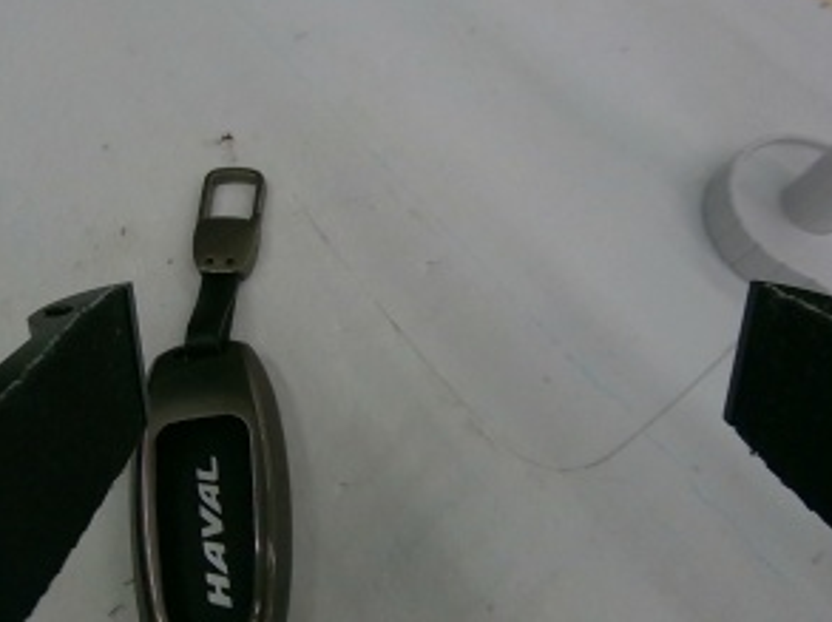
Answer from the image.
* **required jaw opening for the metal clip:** 2.0cm
